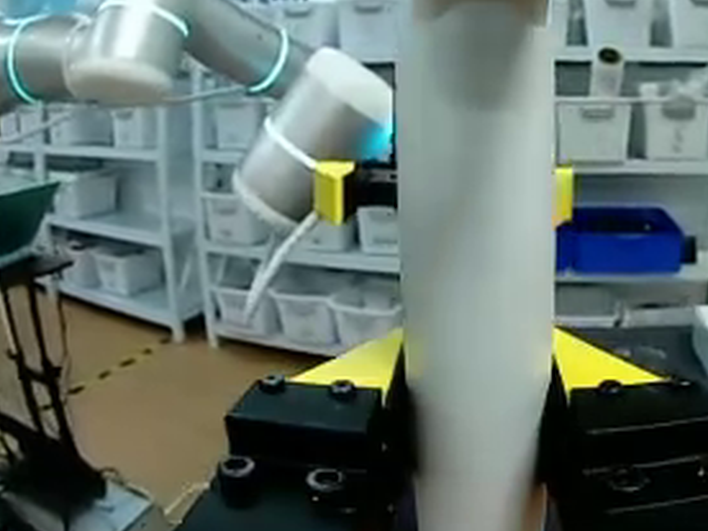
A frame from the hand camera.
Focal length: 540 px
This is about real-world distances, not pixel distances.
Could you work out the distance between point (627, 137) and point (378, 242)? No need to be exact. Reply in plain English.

The distance from point (627, 137) to point (378, 242) is 4ft.

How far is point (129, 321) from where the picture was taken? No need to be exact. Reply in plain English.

The depth of point (129, 321) is 10ft.

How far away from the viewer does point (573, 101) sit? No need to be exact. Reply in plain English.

Measured from the camera, point (573, 101) is 6ft away.

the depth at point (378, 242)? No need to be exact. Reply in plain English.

The photo places point (378, 242) at a depth of 7ft.

